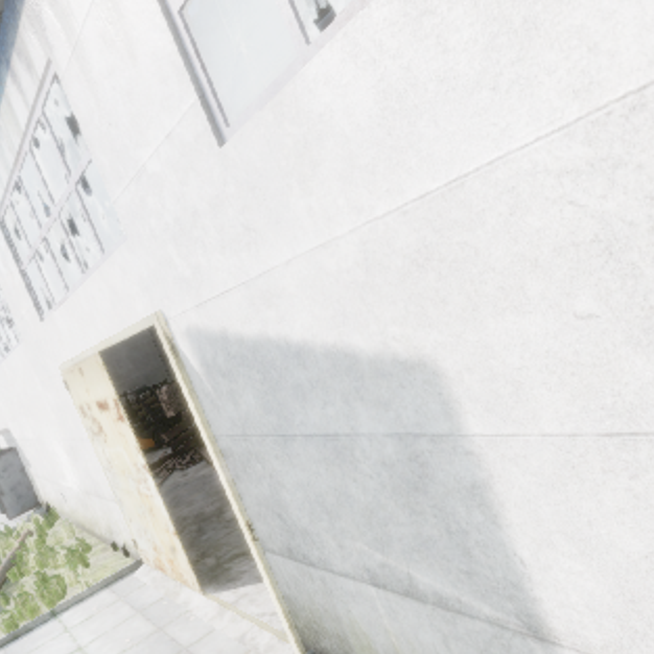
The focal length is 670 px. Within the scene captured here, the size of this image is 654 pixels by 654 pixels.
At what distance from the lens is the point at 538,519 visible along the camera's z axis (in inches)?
152

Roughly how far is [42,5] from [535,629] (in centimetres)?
677

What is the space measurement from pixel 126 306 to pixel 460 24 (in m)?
5.50

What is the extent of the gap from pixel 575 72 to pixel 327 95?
4.71 feet

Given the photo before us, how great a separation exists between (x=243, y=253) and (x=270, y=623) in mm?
5041

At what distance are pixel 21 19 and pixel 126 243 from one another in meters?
2.73

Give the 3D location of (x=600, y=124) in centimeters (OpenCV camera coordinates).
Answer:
(100, -77, 284)

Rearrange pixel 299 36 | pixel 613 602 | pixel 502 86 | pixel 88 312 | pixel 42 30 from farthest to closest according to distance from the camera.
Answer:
pixel 88 312, pixel 42 30, pixel 299 36, pixel 613 602, pixel 502 86

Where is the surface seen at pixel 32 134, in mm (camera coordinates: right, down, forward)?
(-3862, -2517, 8214)

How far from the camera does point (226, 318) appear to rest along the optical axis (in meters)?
5.78

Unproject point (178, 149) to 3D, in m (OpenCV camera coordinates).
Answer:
(-1.23, -1.44, 5.34)

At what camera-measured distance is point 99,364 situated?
9315 millimetres

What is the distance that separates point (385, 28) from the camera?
3.40 m

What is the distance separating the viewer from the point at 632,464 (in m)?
3.31

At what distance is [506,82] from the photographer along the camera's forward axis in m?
3.05

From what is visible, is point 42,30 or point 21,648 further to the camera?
point 21,648

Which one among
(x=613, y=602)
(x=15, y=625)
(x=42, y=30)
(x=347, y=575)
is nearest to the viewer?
(x=613, y=602)

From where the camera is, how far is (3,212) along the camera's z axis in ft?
35.9

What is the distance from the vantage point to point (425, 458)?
14.5 feet

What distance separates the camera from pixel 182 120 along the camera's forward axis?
5.12m

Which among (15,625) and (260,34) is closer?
(15,625)

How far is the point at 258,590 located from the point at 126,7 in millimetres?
7310

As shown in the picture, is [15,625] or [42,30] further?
[15,625]
